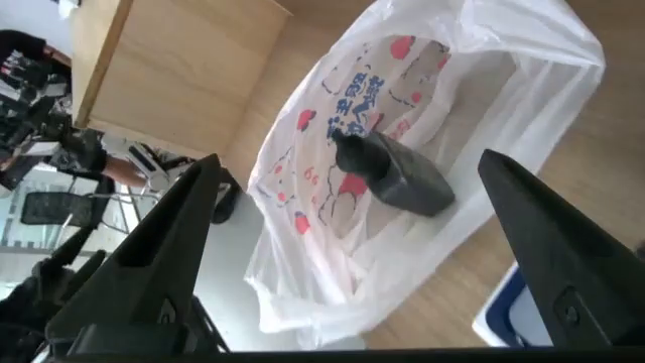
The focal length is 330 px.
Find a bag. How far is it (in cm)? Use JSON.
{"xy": [467, 76], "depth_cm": 33.6}
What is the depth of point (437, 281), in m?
0.325
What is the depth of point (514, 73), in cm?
30.9
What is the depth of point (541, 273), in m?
0.088
